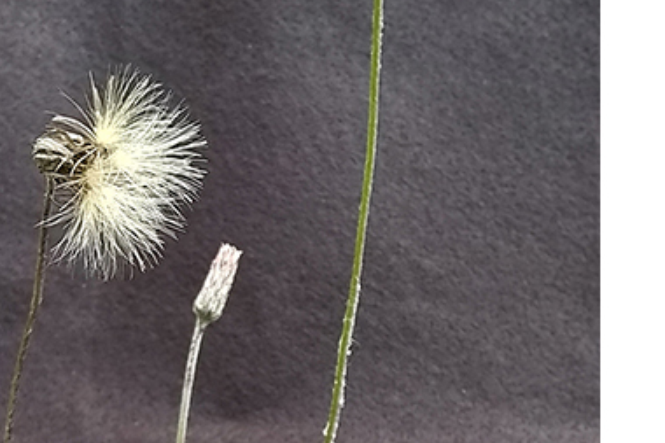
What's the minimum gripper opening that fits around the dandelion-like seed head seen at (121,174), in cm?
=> 4.8cm
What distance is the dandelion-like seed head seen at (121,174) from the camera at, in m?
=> 0.397m
